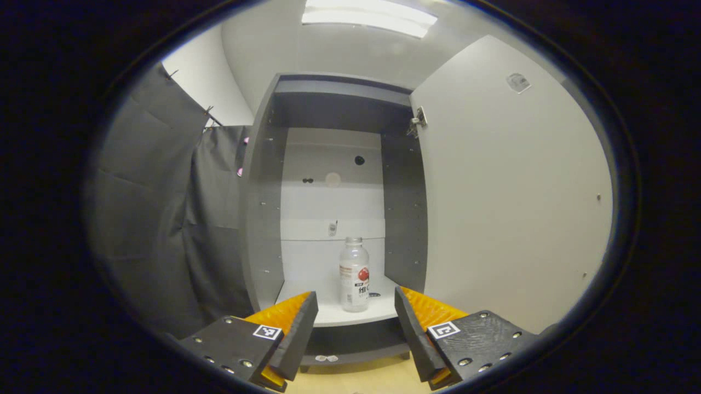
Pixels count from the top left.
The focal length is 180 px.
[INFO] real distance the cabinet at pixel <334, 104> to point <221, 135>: 46in.
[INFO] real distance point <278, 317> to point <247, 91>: 128in.
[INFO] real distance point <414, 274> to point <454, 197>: 11in.
